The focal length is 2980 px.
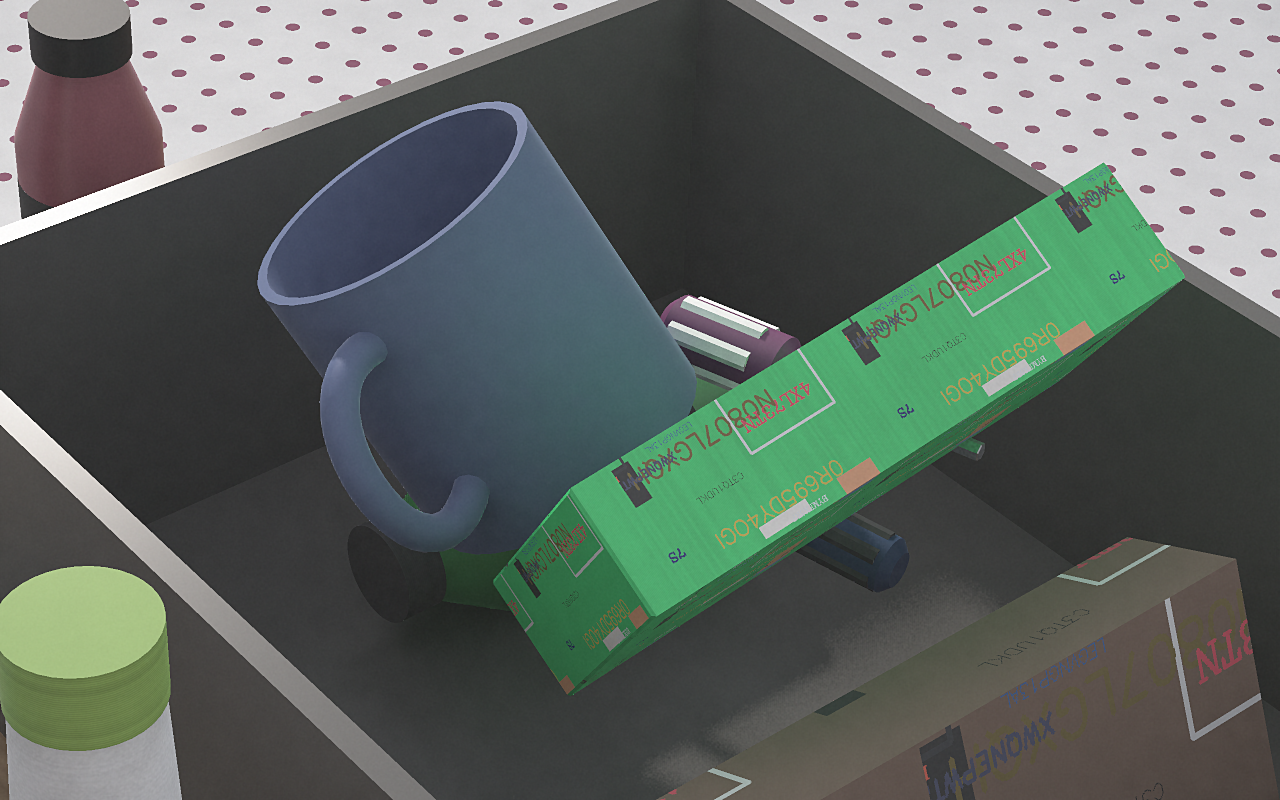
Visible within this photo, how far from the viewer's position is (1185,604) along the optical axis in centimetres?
75.1

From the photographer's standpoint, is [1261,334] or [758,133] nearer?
[1261,334]

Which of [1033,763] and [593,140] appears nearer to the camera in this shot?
[1033,763]

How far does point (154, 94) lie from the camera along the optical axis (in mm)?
2706

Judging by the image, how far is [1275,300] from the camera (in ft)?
8.25

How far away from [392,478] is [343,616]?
0.07 metres

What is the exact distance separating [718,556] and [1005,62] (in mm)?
2182

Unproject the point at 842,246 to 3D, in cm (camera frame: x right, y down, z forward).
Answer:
(6.4, -4.8, 93.7)

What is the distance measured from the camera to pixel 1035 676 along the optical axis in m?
0.72

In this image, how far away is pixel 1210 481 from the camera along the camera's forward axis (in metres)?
0.84

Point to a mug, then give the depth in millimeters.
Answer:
(470,332), 756 millimeters

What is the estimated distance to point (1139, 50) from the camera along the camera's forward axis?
2847 millimetres

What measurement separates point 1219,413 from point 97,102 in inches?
13.36

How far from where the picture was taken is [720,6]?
0.94m

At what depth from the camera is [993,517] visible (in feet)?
3.02

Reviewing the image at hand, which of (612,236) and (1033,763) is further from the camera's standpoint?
(612,236)

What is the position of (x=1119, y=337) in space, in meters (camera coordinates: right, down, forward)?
(0.137, -0.018, 0.852)

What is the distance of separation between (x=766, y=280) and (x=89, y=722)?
488mm
